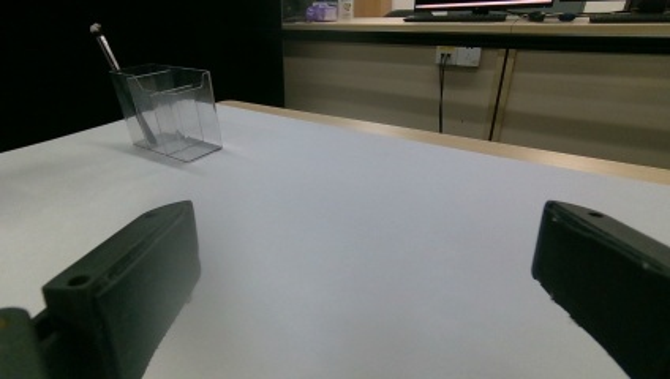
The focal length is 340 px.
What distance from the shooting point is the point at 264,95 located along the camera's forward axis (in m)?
1.41

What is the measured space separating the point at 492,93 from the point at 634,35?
1.810 feet

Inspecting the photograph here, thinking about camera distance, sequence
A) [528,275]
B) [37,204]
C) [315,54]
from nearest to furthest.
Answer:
[528,275]
[37,204]
[315,54]

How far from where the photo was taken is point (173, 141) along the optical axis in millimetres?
414

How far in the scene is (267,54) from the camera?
1.36 metres

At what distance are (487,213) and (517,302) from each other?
10.4 cm

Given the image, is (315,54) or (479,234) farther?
(315,54)

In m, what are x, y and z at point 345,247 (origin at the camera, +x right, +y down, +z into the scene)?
(0.009, 0.046, 0.272)

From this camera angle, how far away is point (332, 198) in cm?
34.0

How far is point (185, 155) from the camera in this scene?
16.62 inches

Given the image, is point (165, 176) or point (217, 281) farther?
point (165, 176)

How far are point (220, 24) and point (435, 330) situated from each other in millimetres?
1183

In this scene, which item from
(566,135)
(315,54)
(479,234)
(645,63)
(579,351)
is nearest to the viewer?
(579,351)

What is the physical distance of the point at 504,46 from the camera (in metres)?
0.99

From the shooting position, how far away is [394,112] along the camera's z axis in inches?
64.17

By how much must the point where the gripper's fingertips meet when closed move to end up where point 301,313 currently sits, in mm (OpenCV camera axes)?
(-30, 72, 104)

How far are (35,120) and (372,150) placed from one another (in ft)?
2.45

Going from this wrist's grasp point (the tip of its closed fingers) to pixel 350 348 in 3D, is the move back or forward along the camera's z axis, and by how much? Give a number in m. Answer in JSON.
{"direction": "forward", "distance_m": 0.081}

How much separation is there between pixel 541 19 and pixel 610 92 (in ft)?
1.30

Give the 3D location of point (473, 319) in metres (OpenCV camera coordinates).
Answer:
(0.084, 0.079, 0.207)

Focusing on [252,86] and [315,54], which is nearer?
[252,86]

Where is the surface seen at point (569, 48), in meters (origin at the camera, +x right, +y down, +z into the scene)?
(0.631, -0.378, 0.913)

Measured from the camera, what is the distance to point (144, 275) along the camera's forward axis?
0.223 feet

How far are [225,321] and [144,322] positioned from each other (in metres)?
0.16

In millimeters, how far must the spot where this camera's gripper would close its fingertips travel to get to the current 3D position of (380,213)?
203

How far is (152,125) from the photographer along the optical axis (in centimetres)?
42.4

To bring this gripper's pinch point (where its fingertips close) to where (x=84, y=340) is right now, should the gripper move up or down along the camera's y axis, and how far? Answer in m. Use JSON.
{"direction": "down", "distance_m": 0.019}
